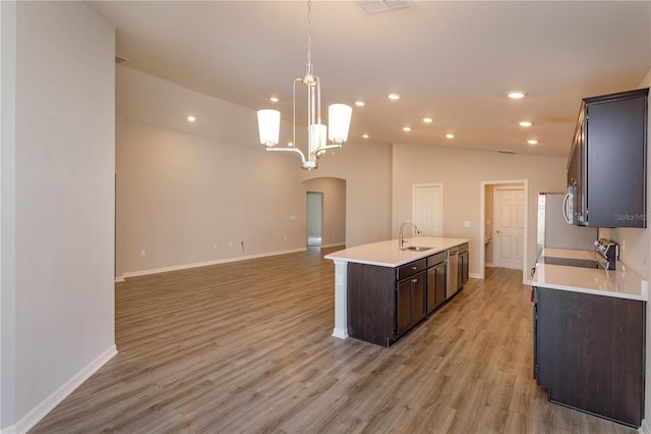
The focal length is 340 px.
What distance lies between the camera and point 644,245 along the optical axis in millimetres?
2373

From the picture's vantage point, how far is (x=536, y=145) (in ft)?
16.9

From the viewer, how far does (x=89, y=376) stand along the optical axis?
2.79 metres

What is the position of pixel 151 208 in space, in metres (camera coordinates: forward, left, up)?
(7.28, 3.75, 0.19)

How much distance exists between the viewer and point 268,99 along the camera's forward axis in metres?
4.64

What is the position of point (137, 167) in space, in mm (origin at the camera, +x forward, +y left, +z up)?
(7008, 3888, 1022)

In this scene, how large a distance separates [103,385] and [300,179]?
8.90 m

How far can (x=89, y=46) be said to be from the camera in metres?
2.78

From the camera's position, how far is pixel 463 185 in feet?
23.8

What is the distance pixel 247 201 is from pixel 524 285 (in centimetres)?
688

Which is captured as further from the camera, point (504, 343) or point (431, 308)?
point (431, 308)

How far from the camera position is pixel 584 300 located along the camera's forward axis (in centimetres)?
238

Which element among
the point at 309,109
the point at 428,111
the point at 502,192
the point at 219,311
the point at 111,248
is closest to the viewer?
the point at 309,109

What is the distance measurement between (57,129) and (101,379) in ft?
6.52

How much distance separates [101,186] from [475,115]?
384 cm

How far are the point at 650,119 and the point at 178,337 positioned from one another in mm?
4422

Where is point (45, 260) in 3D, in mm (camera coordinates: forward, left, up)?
(2344, 1942, -300)

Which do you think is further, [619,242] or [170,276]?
[170,276]

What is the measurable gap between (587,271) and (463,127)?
2344 mm

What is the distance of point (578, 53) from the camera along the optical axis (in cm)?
203

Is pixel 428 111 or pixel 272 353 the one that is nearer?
pixel 272 353

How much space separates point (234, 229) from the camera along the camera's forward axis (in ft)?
29.7

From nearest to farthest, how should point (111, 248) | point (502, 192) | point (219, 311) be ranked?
point (111, 248), point (219, 311), point (502, 192)
